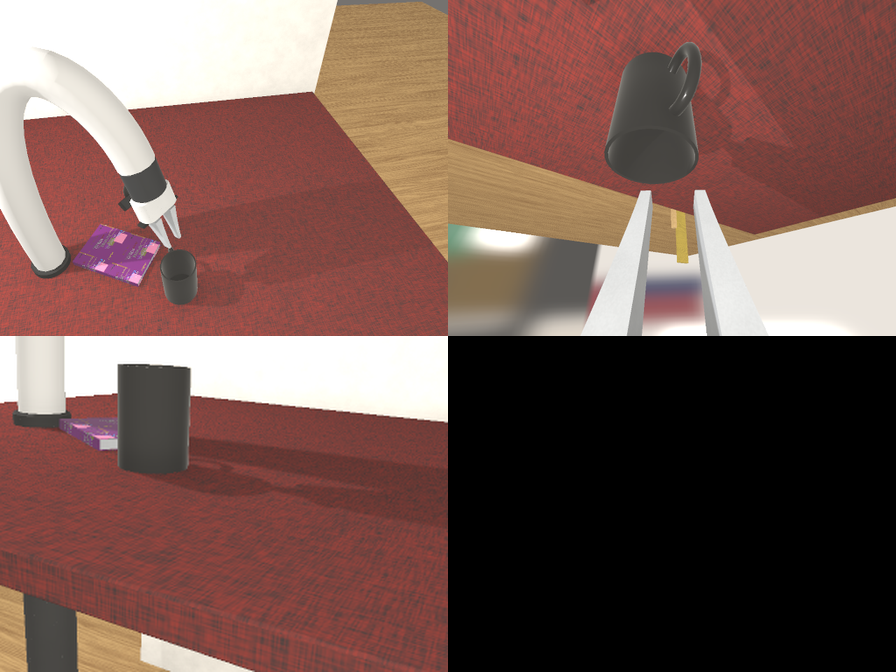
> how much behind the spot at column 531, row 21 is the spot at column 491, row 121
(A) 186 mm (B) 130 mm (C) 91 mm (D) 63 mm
(C)
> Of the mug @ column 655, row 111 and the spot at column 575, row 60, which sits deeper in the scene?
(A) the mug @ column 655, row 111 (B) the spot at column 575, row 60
(B)
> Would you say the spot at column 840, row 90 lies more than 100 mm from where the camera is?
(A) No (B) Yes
(B)
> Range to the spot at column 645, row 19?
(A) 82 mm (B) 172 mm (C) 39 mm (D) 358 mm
(B)
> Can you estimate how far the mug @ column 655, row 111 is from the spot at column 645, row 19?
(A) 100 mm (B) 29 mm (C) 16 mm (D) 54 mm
(A)
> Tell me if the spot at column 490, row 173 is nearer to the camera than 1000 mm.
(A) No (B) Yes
(A)
